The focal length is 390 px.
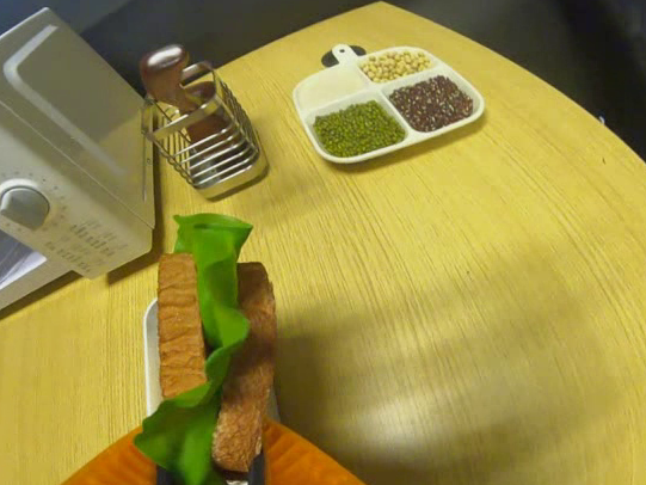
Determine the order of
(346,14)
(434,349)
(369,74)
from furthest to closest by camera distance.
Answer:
(346,14) → (369,74) → (434,349)

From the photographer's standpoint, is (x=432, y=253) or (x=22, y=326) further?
(x=22, y=326)

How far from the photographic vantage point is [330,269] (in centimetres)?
26.1

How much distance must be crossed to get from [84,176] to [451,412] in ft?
1.016

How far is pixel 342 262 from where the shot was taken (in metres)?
0.261

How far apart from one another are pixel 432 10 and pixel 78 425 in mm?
762

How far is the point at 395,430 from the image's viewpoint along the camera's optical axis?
0.186 metres

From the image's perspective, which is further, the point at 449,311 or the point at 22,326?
the point at 22,326

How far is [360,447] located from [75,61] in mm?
471

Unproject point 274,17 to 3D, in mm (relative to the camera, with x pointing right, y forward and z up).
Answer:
(-42, 468, 372)

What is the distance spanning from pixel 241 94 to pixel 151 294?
0.965ft

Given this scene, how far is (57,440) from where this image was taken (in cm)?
23.9

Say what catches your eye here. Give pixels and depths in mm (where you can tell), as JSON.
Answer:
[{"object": "divided tray", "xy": [389, 103], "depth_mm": 309}, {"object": "sandwich", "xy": [209, 348], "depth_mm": 116}, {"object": "white dish", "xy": [153, 348]}, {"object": "microwave", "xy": [1, 180], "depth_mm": 195}, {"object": "wire basket", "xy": [205, 139]}]

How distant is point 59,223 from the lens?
0.248m

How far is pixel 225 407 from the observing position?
10.4cm

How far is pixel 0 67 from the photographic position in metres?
0.180

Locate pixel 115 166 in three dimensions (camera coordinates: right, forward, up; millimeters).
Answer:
(-180, 298, 80)

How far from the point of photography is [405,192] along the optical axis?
10.84 inches
